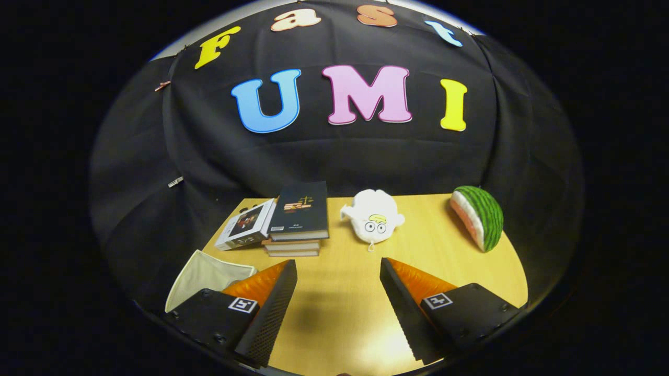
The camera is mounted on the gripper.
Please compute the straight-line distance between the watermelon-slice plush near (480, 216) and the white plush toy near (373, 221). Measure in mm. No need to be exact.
353 millimetres
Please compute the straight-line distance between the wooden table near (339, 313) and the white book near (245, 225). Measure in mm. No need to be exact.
411 millimetres
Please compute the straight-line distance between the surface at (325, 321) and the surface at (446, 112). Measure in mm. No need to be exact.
981 millimetres
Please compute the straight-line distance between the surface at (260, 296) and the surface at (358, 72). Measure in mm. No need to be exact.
777 millimetres
